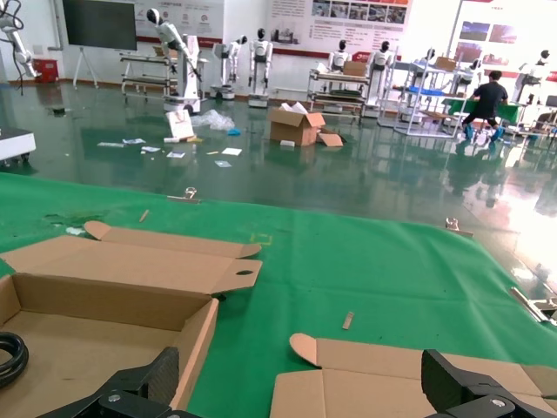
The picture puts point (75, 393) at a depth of 0.3 m.
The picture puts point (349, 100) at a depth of 6.1 m.
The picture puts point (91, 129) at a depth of 4.1 m.
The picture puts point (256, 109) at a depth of 6.4 m.
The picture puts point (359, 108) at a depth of 6.3 m.
